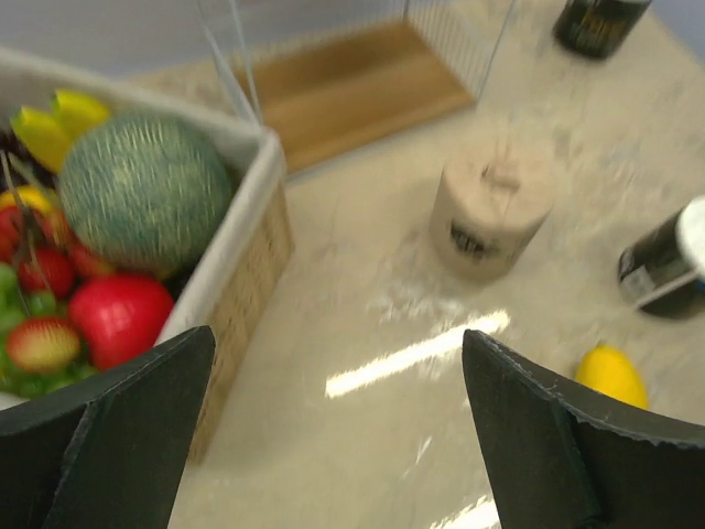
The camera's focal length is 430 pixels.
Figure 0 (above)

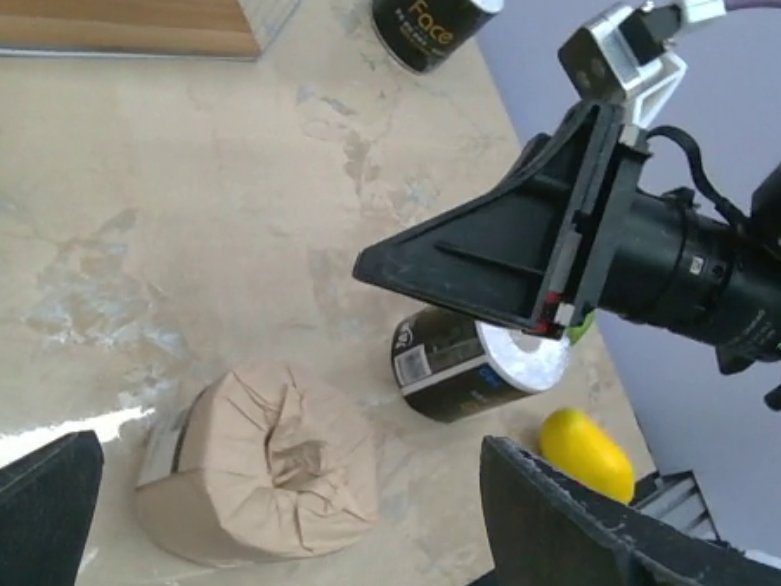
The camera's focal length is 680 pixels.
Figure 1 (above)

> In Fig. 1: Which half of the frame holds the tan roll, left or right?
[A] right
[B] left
B
